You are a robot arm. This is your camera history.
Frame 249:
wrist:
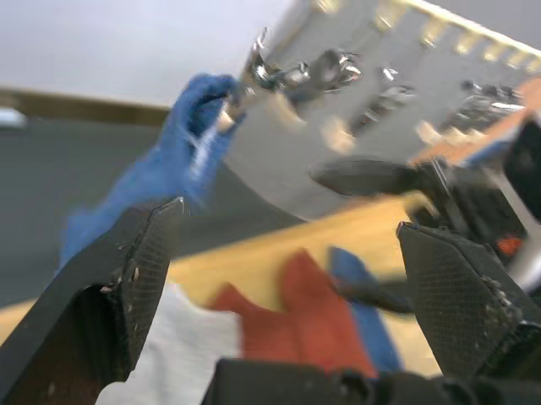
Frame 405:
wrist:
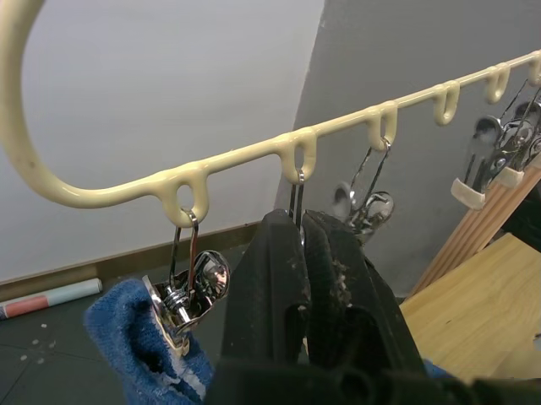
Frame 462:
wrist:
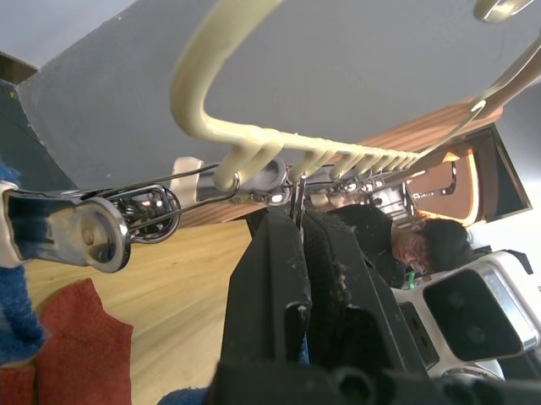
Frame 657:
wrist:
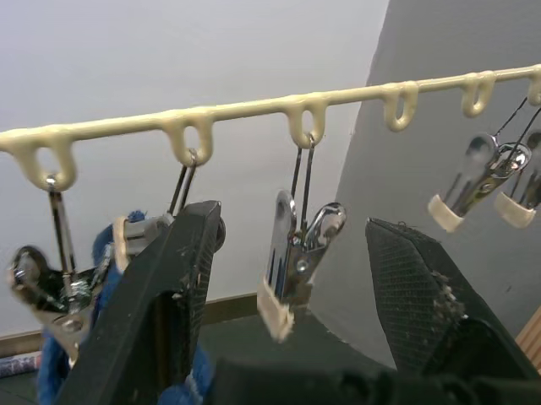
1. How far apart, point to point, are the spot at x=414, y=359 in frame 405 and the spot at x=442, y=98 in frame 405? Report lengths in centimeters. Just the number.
12.5
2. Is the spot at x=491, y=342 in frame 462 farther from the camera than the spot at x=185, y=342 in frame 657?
yes
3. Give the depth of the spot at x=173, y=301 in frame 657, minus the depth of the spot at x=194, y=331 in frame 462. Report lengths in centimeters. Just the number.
-34.6
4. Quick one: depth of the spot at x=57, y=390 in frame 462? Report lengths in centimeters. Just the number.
25.6
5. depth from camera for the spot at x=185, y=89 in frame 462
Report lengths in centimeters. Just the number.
7.9
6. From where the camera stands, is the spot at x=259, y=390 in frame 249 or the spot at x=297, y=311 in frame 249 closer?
spot at x=259, y=390 in frame 249
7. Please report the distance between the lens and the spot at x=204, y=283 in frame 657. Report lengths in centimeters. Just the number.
7.7
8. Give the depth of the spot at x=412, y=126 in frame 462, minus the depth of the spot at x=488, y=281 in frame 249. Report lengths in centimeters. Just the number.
47.2
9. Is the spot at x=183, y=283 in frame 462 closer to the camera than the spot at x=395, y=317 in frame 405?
no
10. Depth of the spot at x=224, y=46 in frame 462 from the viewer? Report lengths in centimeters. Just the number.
7.7
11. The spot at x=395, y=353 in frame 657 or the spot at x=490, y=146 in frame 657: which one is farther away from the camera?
spot at x=490, y=146 in frame 657
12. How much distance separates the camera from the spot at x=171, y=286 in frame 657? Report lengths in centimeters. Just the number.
6.4
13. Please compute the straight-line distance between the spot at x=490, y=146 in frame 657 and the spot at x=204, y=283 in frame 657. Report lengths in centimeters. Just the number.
19.4
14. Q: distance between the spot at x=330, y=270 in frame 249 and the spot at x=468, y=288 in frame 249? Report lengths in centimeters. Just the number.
34.0
